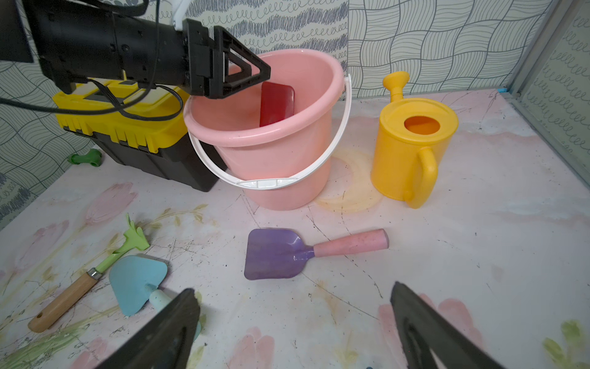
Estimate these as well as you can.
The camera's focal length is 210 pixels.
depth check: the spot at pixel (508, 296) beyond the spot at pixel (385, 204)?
no
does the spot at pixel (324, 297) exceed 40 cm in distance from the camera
no
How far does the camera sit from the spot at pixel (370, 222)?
Maybe 32.6 cm.
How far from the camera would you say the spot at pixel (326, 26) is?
Roughly 47.6 cm from the viewpoint.
